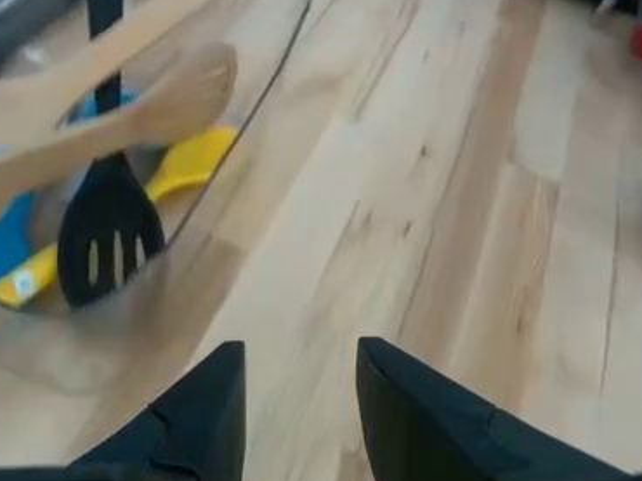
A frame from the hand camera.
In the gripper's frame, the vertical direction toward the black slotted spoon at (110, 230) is down.
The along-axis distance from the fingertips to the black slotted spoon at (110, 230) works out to 19.1 centimeters.
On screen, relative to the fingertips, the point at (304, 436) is lower.
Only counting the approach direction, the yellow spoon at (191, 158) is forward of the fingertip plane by 26.3 centimeters.
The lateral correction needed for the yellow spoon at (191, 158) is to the left.
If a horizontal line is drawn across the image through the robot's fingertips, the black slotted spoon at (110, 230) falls above it.
